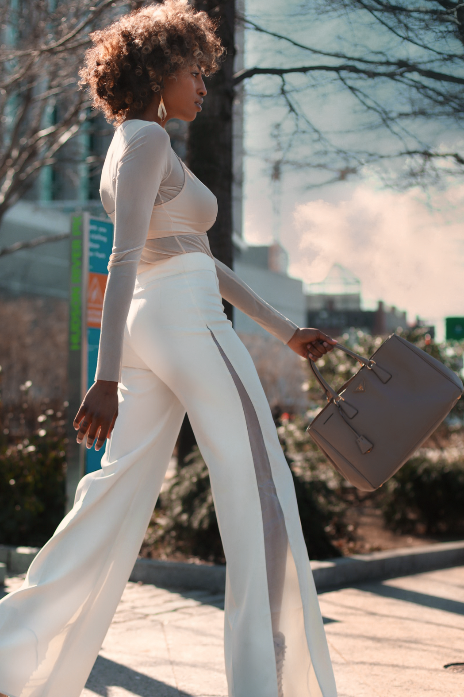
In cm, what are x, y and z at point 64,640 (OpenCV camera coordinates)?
(-51, 89, 286)

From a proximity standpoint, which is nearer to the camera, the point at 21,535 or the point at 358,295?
the point at 21,535

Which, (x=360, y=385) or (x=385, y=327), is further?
(x=385, y=327)

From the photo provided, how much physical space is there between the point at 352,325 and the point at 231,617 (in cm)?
7674

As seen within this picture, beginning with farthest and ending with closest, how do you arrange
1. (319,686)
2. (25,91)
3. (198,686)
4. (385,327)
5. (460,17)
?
(385,327) > (25,91) > (460,17) > (198,686) > (319,686)

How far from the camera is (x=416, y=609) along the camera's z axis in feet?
17.8

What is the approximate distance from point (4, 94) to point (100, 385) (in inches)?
475

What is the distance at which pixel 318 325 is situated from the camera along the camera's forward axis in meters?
68.1

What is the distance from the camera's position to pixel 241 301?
3.39m

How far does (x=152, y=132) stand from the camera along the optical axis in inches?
112

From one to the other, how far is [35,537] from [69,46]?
14.6 ft

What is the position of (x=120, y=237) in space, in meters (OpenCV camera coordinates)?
(-0.33, -0.33, 2.80)

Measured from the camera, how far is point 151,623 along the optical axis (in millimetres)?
4800

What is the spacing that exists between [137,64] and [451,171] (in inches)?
246

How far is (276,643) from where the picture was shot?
9.47ft

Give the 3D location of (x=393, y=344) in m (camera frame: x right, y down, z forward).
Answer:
(0.52, -0.01, 3.05)

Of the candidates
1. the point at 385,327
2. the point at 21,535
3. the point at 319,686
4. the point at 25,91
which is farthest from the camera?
the point at 385,327

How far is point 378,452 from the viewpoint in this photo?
9.78 ft

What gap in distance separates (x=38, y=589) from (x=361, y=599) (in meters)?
3.23

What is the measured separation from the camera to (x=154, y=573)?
5963 millimetres

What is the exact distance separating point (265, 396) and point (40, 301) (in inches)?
1002

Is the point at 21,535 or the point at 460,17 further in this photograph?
the point at 21,535

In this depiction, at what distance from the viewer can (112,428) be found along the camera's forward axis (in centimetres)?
276
